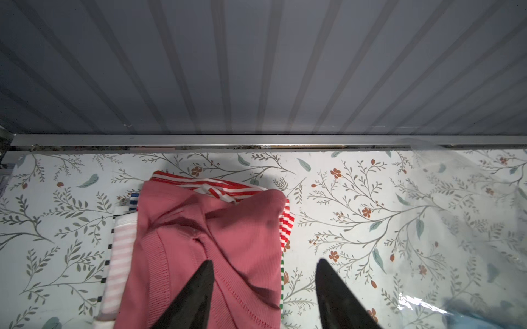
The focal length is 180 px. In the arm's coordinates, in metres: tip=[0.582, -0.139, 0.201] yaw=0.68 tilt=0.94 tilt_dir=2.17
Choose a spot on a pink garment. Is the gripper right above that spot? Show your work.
Pink garment: pixel (193, 229)
Spot straight below the gripper: (251, 266)
Gap right in the picture ~ -0.065 m
Gap up in the picture ~ 0.034 m
Picture right, in the arm's axes = (cos(yaw), sin(yaw)) = (cos(0.68), sin(0.68)) = (0.778, 0.629)
Picture up, in the arm's axes = (-sin(yaw), cos(yaw)) = (-0.629, 0.778)
Move = gap right * picture right + gap up * picture up = -0.065 * (0.778, 0.629) + 0.034 * (-0.629, 0.778) = (-0.072, -0.014) m
Goal = tip + move = (0.582, -0.139) + (-0.072, -0.014) = (0.510, -0.153) m
Distance to move = sqrt((-0.072)**2 + (-0.014)**2) = 0.073 m
Lined up (within 0.02 m)? 0.073 >= 0.02, so no
